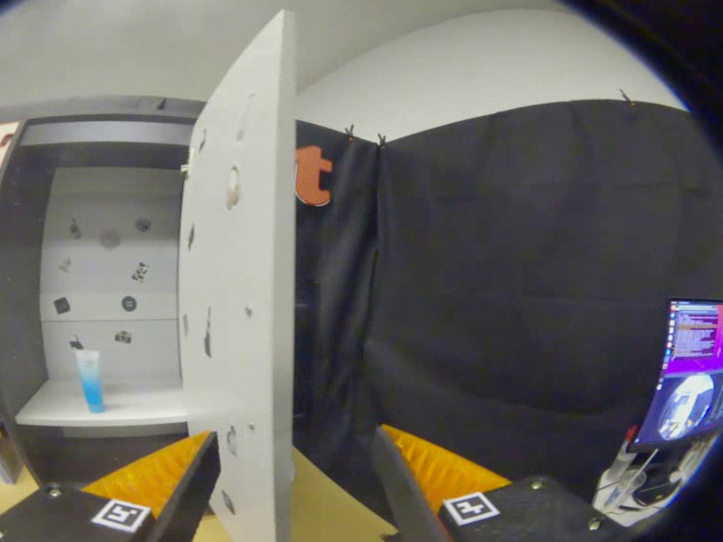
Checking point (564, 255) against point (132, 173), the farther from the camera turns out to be point (564, 255).
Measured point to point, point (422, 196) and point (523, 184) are 42.6 cm apart.
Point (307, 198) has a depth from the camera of 115.5 cm.
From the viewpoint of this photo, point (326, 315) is 118.7 cm away.
